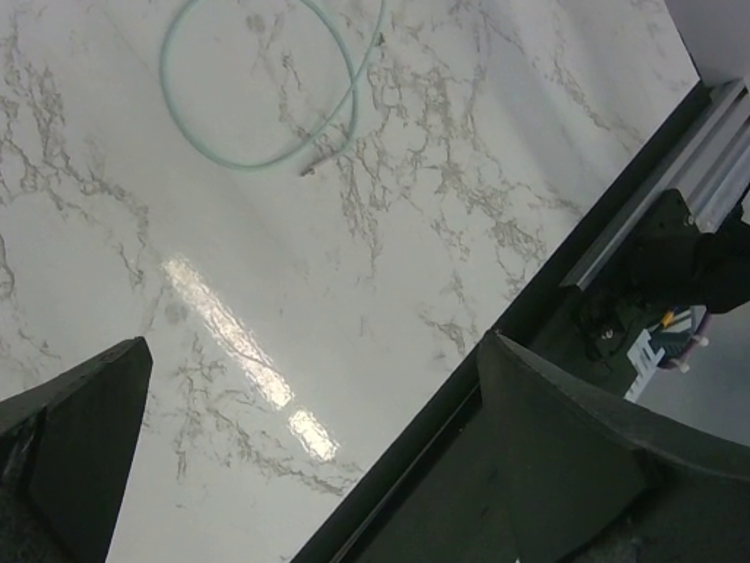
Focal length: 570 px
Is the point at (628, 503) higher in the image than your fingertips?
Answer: no
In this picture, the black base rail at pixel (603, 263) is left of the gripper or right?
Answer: right
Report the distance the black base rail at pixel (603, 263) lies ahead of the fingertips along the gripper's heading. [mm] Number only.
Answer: 256
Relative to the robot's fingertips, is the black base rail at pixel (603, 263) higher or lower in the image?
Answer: higher
